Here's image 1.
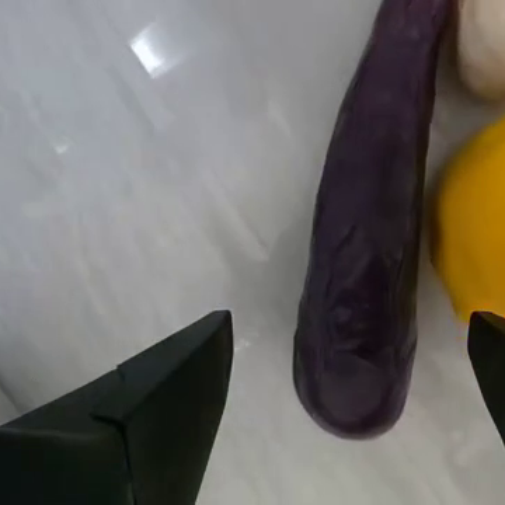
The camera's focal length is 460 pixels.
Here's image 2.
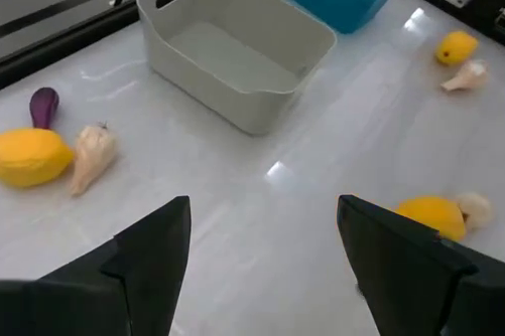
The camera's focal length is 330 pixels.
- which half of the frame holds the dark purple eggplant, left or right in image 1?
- Right.
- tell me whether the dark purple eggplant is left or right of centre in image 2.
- Left.
